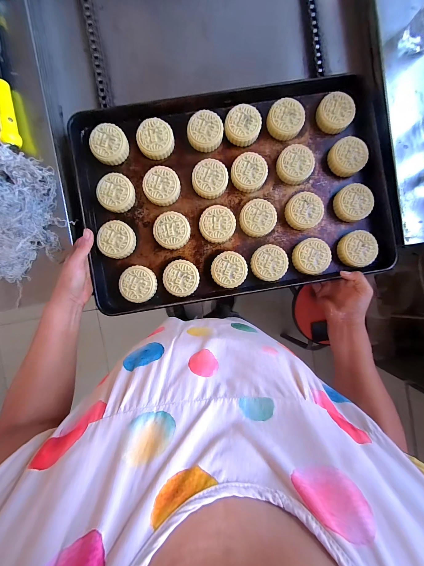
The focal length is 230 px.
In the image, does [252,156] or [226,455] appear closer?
[226,455]

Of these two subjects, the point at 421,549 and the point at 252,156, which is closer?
the point at 421,549

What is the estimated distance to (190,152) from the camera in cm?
48.8

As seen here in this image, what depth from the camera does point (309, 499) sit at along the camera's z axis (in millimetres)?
165

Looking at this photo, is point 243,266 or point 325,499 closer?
point 325,499

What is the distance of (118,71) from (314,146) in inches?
17.42

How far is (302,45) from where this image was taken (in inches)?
19.45

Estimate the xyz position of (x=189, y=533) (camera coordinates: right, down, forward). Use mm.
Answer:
(-14, 156, 146)

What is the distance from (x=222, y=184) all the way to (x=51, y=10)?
525mm

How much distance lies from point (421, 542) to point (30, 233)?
60.1 centimetres

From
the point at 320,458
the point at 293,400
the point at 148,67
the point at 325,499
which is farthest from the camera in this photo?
the point at 148,67

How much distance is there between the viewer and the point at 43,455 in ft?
0.607

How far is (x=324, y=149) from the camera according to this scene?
48.4 cm

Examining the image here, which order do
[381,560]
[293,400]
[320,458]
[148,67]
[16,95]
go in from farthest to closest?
[148,67] > [16,95] > [293,400] > [320,458] > [381,560]

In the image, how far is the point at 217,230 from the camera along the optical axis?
0.460 meters

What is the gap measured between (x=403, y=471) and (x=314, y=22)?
751mm

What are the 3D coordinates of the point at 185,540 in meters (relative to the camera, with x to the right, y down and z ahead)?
(-0.016, 0.157, 0.142)

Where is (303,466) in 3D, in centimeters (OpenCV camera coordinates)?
(7.3, 14.6, 18.7)

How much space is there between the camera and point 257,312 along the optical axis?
4.608 feet

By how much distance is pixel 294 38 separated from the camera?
0.497m

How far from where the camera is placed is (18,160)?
15.93 inches

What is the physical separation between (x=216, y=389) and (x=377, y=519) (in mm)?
146

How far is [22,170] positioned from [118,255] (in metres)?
0.210
